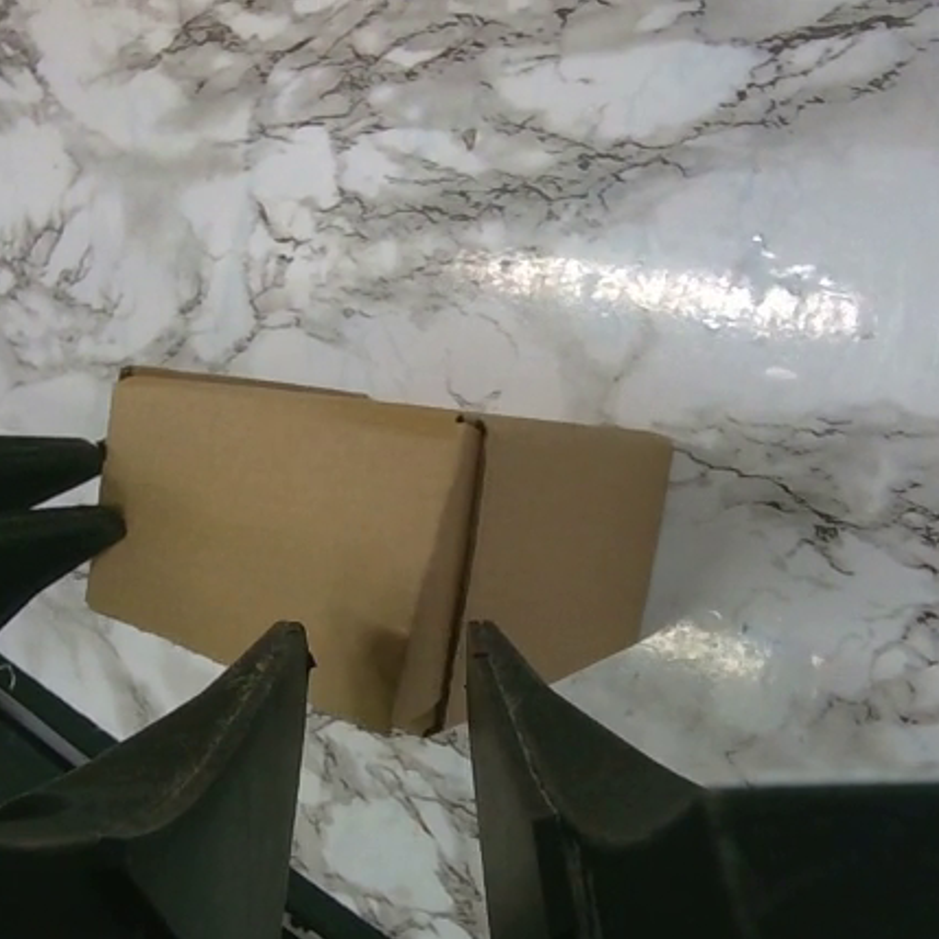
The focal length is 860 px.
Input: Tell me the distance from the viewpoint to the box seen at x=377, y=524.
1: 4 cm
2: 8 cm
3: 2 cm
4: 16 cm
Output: 4: 16 cm
